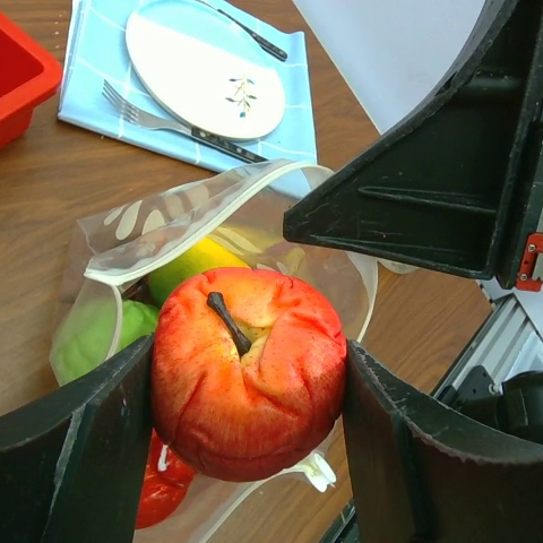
When the plate and the fork @ (x=132, y=113) are compared by camera distance, the farther is the plate.
The z-distance from the camera to the red toy apple @ (x=250, y=347) is 5 inches.
The span of the red toy apple @ (x=250, y=347) from edge to edge is 2 inches.
